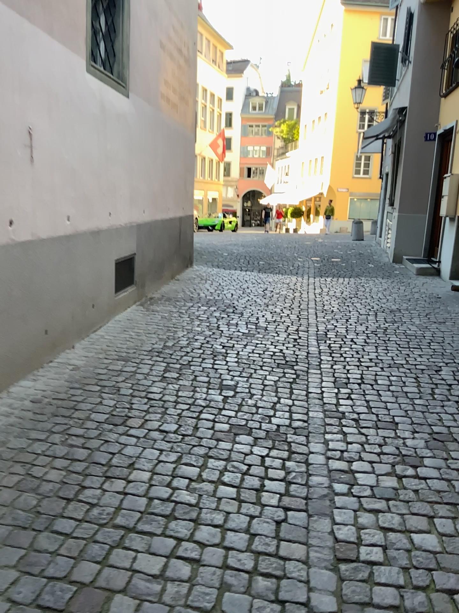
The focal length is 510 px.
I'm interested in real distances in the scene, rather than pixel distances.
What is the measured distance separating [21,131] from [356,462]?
2598mm

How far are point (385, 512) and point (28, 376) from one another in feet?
7.57

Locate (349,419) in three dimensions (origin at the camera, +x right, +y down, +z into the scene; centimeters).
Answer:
(70, 70, 297)

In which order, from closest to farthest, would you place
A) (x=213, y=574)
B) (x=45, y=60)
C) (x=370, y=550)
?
(x=213, y=574) → (x=370, y=550) → (x=45, y=60)

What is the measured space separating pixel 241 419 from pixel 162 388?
625 mm

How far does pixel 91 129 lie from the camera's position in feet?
13.7

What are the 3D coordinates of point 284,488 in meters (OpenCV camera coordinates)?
(0.24, 0.82, 2.22)

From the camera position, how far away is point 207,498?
2.11 metres

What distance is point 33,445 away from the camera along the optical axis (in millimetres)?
2402

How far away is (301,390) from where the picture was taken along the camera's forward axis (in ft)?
11.1

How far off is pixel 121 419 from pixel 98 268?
2.15m

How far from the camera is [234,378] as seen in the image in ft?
11.6

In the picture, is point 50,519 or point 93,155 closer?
point 50,519

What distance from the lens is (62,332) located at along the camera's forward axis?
12.4ft

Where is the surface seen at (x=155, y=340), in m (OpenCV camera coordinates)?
(-0.62, 0.34, 4.27)

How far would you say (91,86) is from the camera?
4.19 m

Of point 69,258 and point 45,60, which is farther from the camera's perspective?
point 69,258

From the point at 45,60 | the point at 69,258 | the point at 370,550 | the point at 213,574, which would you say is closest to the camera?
the point at 213,574

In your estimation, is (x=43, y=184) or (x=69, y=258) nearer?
(x=43, y=184)

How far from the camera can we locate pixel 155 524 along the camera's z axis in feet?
6.28

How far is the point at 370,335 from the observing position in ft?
15.6

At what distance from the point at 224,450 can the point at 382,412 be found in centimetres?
111

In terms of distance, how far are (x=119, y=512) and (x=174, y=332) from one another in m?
2.62
